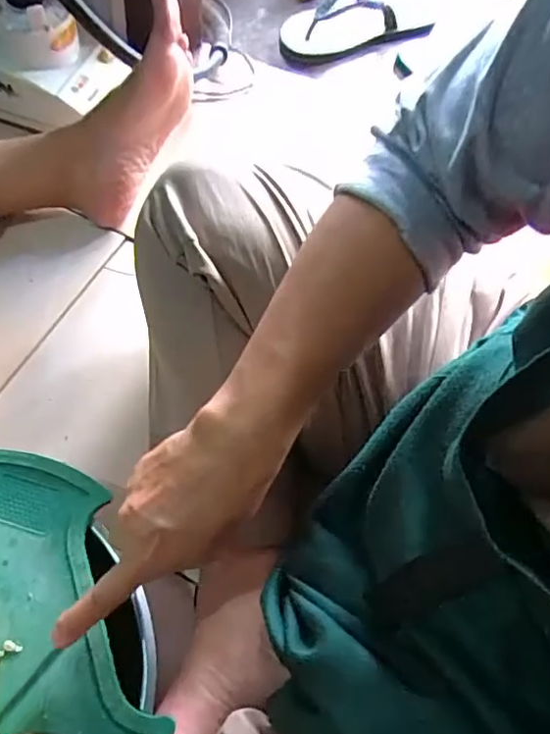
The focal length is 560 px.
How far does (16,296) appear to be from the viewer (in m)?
0.581

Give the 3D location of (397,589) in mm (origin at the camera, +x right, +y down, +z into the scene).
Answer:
(67, 138, 340)

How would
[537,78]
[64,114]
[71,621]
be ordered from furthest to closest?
[64,114] > [71,621] > [537,78]

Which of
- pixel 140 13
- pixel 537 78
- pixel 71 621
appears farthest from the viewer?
pixel 140 13

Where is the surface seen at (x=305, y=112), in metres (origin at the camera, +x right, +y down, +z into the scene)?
(0.024, -0.353, 0.875)

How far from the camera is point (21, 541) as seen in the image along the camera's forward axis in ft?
1.226

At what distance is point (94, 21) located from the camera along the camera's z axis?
0.589 m

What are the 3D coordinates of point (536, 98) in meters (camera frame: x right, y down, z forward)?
(0.099, -0.104, 0.265)

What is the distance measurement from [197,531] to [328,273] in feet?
0.514

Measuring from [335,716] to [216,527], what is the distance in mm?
126

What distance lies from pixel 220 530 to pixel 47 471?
17.3 cm

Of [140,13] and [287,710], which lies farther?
[140,13]

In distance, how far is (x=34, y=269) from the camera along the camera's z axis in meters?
0.598

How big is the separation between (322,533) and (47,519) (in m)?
0.202

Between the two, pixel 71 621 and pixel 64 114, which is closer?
pixel 71 621

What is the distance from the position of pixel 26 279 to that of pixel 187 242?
27.4cm

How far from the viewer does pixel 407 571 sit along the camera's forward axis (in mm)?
339

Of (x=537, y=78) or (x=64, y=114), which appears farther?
(x=64, y=114)

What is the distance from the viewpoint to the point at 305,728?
0.307m

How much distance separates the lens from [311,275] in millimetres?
315

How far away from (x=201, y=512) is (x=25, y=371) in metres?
0.320

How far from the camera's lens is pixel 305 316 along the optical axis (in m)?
0.314

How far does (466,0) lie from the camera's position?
50.20 inches
